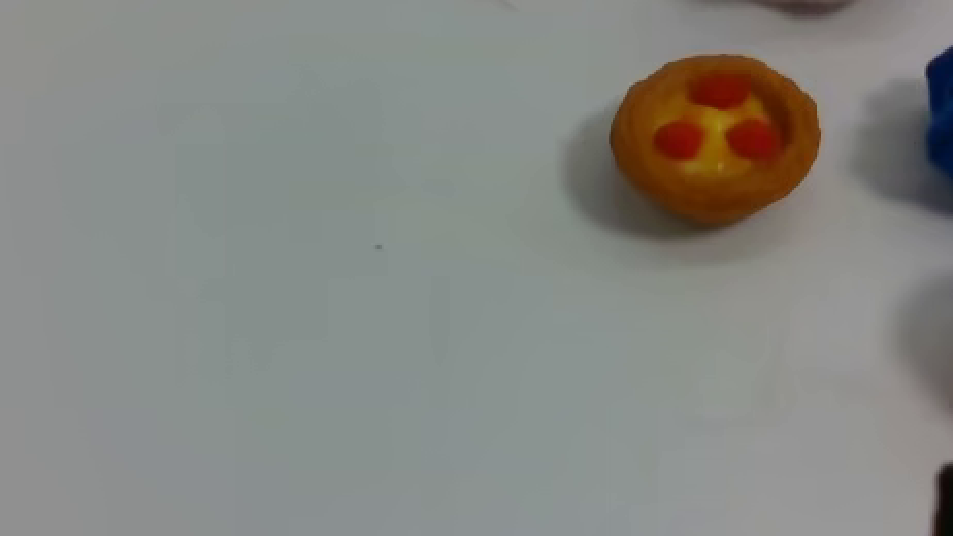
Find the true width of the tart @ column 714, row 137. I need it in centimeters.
7.2 centimeters.
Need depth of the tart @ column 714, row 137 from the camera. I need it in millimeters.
455 millimeters.
